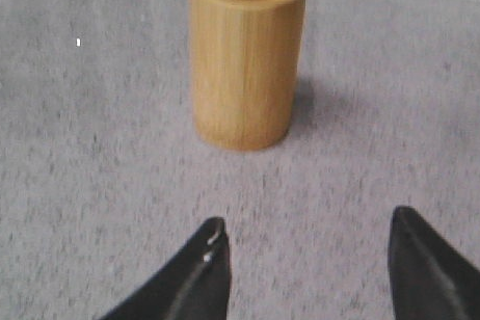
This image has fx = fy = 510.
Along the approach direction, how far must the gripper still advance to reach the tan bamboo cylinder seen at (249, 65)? The forward distance from the fingertips along the gripper's axis to the tan bamboo cylinder seen at (249, 65) is 0.234 meters.
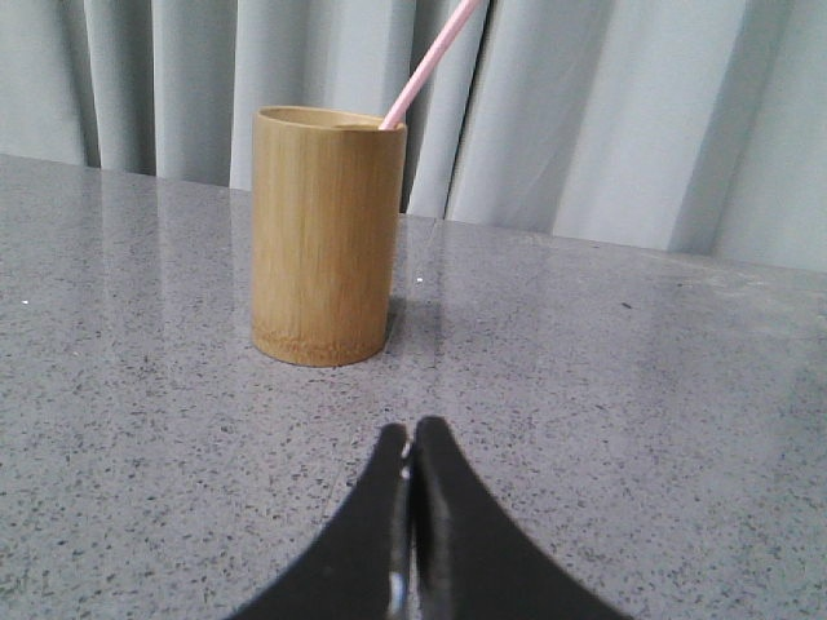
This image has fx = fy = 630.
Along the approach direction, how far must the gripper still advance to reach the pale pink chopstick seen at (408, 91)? The forward distance from the fingertips along the gripper's axis to the pale pink chopstick seen at (408, 91) is 0.267 meters.
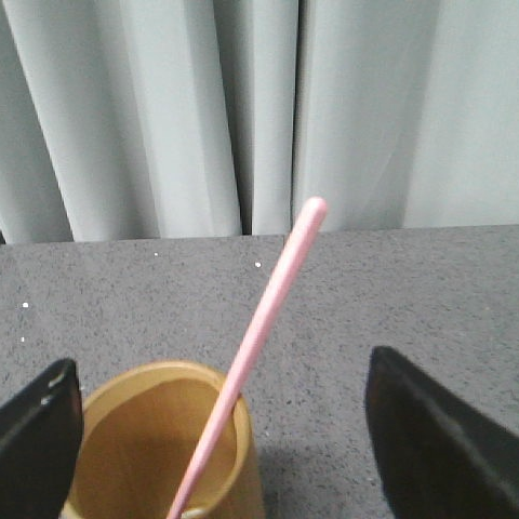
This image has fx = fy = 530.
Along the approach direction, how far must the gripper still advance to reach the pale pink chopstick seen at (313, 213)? The forward distance from the fingertips along the gripper's axis to the pale pink chopstick seen at (313, 213) is 0.092 meters.
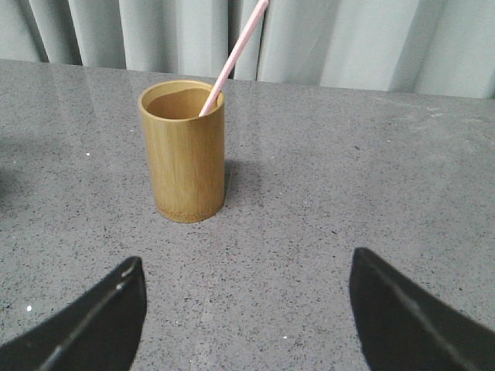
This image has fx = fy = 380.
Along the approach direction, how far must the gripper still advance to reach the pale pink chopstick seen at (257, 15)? The forward distance from the fingertips along the gripper's axis to the pale pink chopstick seen at (257, 15) is 0.270 meters.
